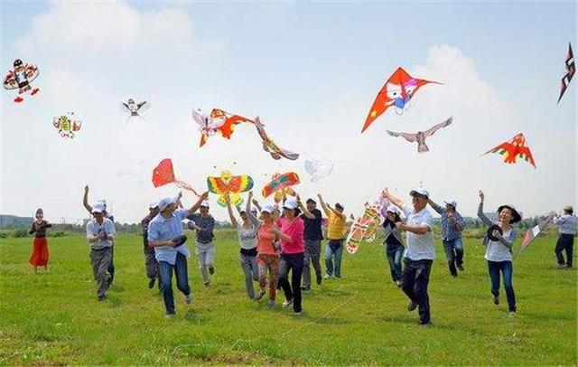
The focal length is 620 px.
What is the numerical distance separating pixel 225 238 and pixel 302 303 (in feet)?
127

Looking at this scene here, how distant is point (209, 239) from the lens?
600 inches

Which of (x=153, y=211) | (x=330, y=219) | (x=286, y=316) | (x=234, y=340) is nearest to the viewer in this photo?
(x=234, y=340)

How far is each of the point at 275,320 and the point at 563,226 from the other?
1356cm

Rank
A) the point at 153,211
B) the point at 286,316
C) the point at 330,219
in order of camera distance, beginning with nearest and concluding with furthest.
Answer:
the point at 286,316
the point at 153,211
the point at 330,219

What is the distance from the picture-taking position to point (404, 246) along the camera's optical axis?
15672 mm

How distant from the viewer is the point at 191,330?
30.2ft

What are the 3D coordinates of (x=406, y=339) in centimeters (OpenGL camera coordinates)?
(172, -227, -903)

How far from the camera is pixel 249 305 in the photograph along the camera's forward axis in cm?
1252

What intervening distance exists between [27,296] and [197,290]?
3.80 meters

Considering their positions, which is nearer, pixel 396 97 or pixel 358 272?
pixel 396 97

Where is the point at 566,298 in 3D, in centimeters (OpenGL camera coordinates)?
(614, -254, -1367)

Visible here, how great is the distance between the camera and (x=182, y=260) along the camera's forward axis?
449 inches

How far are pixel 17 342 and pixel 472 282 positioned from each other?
1174 cm

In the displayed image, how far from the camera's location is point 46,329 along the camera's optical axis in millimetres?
9477

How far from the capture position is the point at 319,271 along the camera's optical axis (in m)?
15.5

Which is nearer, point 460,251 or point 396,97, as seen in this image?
point 396,97

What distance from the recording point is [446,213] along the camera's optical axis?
17.2 m

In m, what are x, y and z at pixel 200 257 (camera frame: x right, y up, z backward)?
(-2.19, -1.83, -15.40)

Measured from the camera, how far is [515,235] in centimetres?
1147

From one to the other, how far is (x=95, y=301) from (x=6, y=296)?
2.26 m

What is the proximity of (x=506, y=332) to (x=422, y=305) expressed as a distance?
138cm

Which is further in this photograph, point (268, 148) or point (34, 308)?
point (268, 148)
